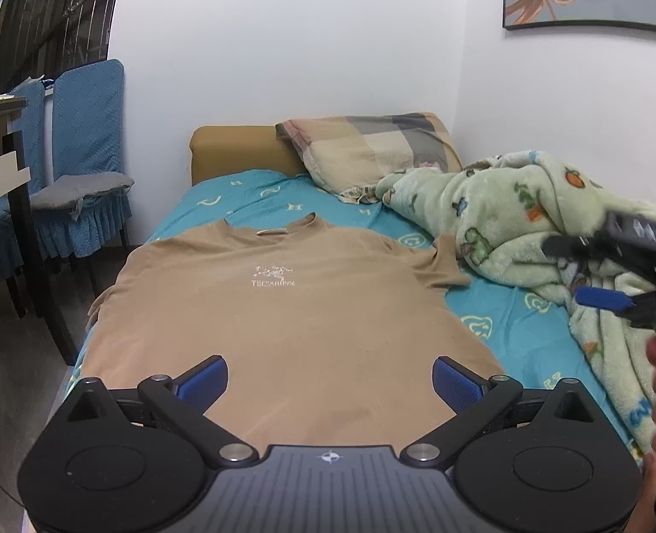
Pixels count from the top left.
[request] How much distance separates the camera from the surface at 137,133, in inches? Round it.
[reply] Approx. 42 inches.
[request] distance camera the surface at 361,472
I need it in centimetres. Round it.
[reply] Approx. 5 centimetres.
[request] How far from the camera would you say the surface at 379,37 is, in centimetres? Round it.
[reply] Approx. 106 centimetres.
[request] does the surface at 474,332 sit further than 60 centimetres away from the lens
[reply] No.
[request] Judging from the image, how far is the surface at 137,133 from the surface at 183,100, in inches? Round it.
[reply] Approx. 9 inches.
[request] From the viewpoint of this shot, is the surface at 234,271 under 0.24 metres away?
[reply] No.
